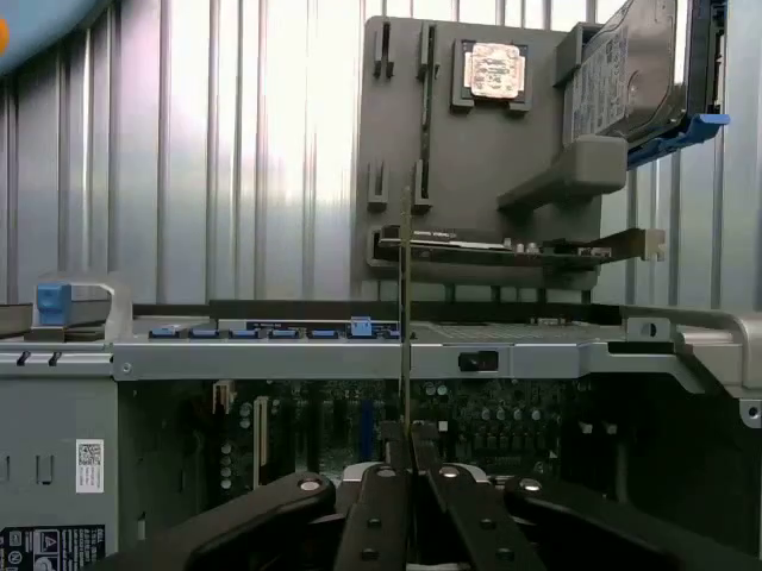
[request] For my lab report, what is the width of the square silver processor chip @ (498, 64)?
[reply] It measures about 4.4 centimeters.
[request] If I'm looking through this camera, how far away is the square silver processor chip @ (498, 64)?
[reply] Around 37.4 centimeters.
